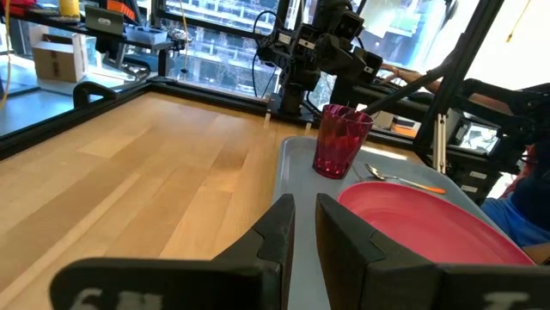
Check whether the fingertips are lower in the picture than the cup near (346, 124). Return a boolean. True.
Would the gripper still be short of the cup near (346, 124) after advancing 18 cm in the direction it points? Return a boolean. true
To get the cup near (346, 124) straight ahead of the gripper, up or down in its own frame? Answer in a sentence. It's down.
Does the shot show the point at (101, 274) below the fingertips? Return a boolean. True.
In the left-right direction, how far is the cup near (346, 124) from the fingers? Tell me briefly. About 9.9 cm right, I think.
